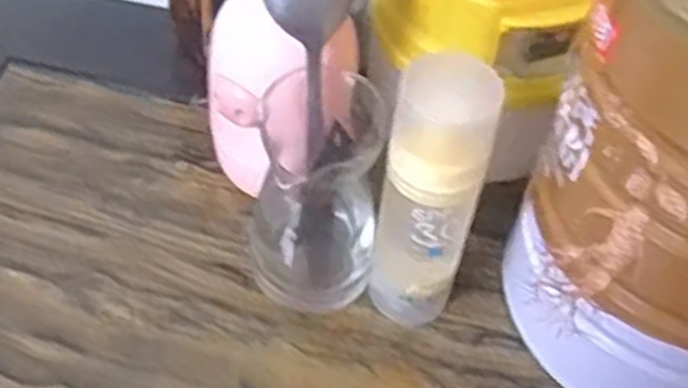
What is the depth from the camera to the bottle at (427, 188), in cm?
34.0
